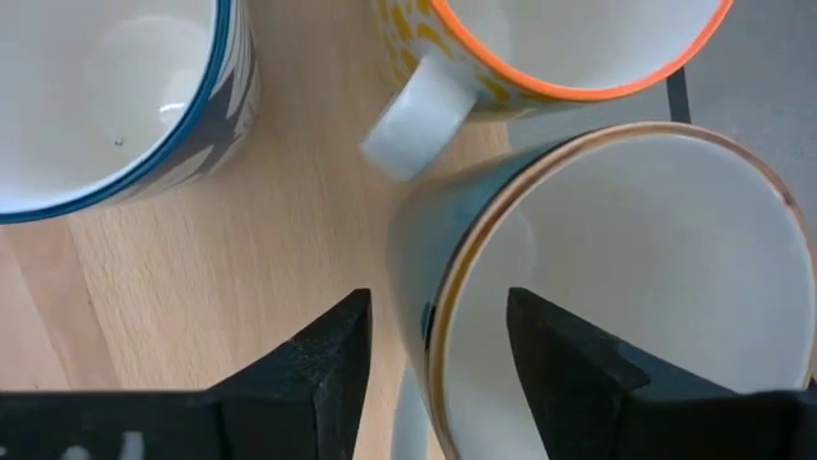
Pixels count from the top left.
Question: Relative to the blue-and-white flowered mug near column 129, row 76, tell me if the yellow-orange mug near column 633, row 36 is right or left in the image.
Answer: right

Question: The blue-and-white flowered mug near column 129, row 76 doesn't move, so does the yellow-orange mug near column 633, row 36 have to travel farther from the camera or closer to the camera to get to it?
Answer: farther

